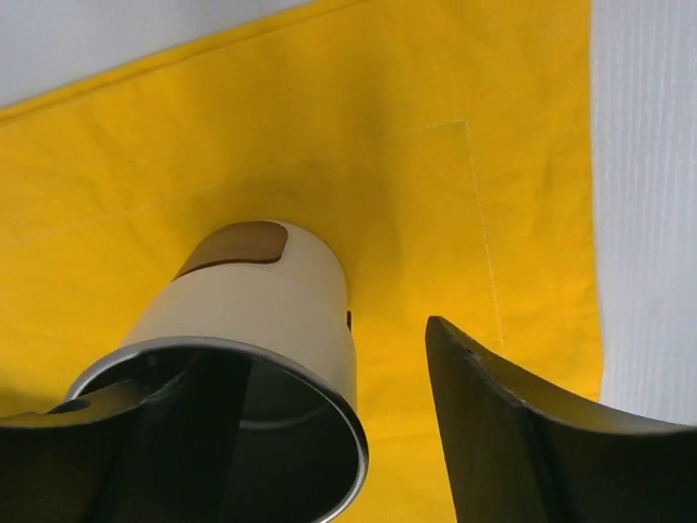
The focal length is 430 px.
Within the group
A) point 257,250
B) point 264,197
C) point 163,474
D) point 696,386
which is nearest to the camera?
point 163,474

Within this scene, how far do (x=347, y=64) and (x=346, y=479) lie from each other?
130mm

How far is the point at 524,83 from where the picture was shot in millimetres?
143

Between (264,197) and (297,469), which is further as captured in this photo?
(264,197)

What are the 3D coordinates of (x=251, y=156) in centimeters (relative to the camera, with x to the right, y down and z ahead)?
(-3.6, -4.0, 15.7)

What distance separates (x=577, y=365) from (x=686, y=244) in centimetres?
6.9

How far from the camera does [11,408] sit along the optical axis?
222 mm

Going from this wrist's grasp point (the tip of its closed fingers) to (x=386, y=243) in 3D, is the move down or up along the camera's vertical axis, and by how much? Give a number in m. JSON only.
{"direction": "up", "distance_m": 0.029}

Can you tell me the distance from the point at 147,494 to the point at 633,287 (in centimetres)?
19.2

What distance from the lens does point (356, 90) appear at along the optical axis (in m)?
0.145

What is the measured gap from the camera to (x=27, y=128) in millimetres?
153

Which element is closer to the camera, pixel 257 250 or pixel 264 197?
pixel 257 250

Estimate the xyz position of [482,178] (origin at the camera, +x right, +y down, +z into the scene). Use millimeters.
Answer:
(50, -32, 159)

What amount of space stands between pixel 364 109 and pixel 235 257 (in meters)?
0.068

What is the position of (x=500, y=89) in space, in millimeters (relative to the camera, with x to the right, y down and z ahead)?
(52, -60, 144)

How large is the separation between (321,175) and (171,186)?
0.058 m

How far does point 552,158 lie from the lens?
0.155 m

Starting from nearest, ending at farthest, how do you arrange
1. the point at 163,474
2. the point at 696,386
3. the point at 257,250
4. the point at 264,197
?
1. the point at 163,474
2. the point at 257,250
3. the point at 264,197
4. the point at 696,386

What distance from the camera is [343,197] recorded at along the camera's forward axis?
16.4cm

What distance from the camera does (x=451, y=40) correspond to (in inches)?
5.42

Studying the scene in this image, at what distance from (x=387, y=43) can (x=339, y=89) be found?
0.84 inches

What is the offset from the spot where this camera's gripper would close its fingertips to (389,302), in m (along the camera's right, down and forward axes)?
(0.021, -0.004, 0.037)

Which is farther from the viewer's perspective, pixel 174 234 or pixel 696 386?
pixel 696 386

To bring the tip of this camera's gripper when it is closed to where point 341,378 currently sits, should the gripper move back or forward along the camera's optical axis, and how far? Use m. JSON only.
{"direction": "back", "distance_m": 0.040}

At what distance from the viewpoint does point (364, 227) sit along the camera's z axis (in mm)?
169

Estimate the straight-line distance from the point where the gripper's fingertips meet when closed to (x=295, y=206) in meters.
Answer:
0.049

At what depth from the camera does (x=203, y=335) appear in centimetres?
9.5
